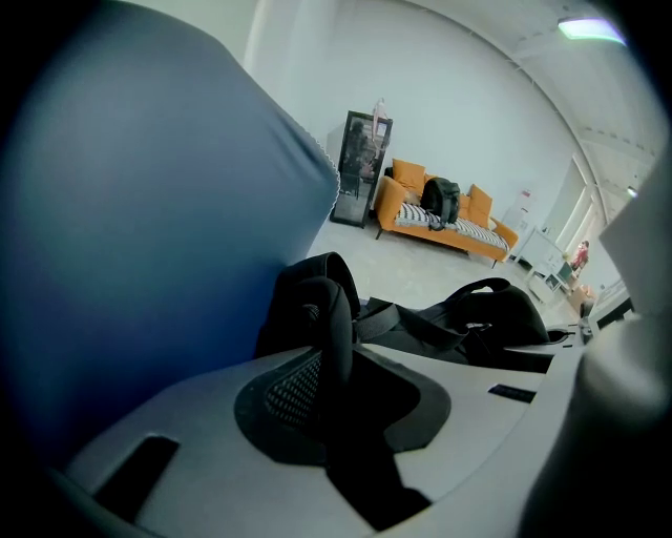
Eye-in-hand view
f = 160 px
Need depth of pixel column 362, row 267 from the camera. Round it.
111 centimeters
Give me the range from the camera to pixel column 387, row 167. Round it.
149 centimeters
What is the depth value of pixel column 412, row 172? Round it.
139 centimeters
